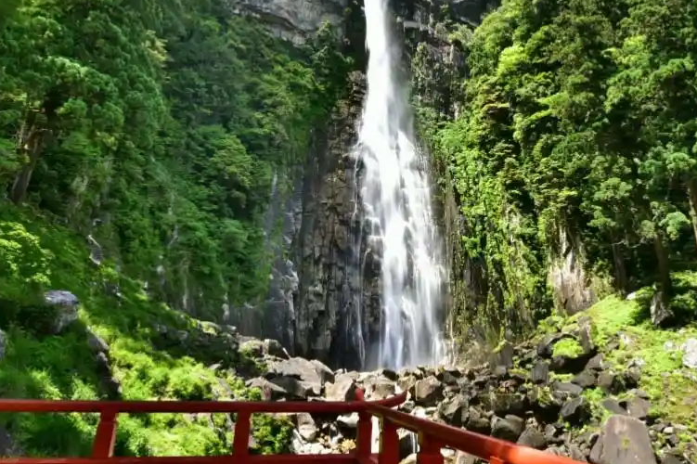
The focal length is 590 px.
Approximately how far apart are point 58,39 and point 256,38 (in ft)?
48.2

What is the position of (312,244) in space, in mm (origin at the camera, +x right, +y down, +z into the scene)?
(-1332, 444, 23216)

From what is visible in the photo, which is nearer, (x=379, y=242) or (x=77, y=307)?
(x=77, y=307)

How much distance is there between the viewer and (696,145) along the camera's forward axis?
12.0 m

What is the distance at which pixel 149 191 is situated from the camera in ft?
56.4

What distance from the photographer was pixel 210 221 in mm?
18859

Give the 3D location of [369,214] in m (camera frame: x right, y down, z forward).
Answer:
(0.95, -0.75, 24.47)

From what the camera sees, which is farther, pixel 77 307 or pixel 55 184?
pixel 55 184

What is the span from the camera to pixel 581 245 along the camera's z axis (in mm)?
19616

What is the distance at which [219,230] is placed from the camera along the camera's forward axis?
18801 mm

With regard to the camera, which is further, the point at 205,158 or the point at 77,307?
the point at 205,158

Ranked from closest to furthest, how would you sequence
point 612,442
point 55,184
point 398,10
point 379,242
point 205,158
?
point 612,442
point 55,184
point 205,158
point 379,242
point 398,10

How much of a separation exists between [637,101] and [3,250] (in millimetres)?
13180

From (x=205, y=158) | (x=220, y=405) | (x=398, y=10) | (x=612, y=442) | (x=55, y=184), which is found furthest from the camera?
(x=398, y=10)

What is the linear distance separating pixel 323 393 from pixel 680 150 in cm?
1000

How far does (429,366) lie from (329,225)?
22.1ft

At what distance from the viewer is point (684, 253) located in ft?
58.5

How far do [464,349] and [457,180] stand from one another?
7.53 meters

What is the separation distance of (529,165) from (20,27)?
17171 mm

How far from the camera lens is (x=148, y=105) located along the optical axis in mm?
13234

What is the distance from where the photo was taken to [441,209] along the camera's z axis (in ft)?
82.6

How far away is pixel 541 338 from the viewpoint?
646 inches

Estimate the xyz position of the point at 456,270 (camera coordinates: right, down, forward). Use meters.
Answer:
(4.41, 1.54, 23.61)
